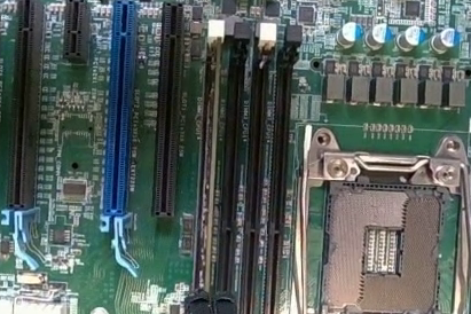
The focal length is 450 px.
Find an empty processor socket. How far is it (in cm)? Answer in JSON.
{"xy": [382, 237], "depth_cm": 19.4}
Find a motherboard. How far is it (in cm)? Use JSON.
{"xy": [95, 134], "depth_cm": 19.6}
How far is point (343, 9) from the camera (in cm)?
19.4
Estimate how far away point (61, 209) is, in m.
0.197
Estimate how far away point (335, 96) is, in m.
0.189
